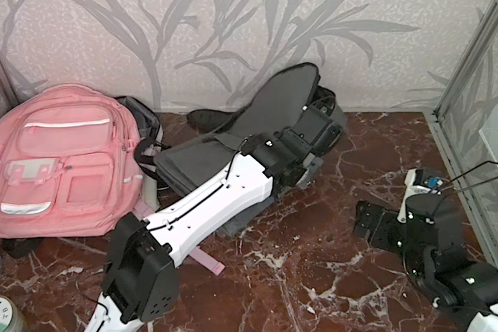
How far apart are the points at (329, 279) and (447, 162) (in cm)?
48.6
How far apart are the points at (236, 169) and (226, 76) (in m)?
0.627
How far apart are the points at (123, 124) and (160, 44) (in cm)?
22.0
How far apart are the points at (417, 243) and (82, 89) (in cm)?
88.9
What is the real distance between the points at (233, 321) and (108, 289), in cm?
36.4
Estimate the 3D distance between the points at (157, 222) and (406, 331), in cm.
59.8
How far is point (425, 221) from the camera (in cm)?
59.0
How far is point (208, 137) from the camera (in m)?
1.077
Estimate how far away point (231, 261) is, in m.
0.952
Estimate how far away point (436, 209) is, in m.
0.569
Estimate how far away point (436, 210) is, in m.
0.569
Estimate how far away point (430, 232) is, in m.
0.580
